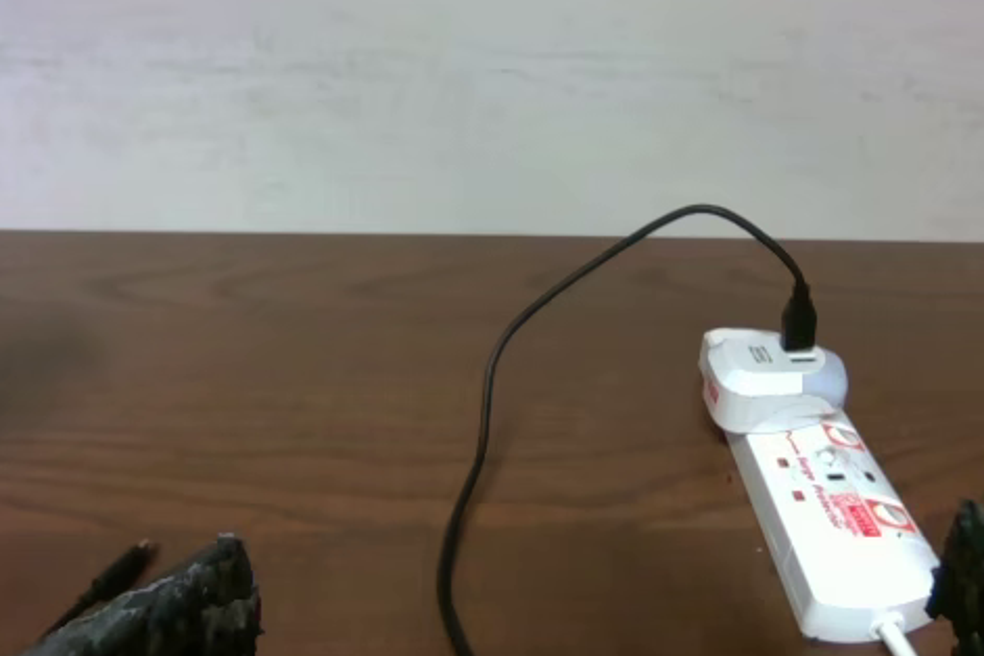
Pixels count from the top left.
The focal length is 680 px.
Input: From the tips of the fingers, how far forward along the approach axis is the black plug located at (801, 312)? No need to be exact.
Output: Approximately 10 inches.
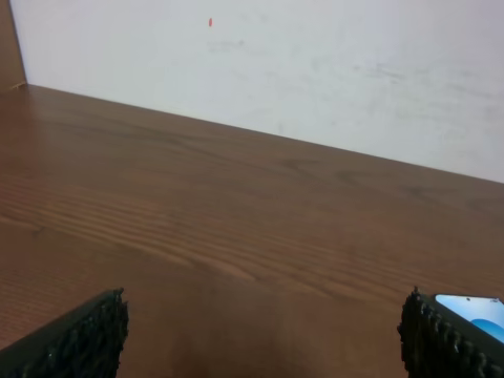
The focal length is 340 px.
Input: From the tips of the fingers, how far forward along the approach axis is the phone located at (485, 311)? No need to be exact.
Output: Approximately 7 inches.
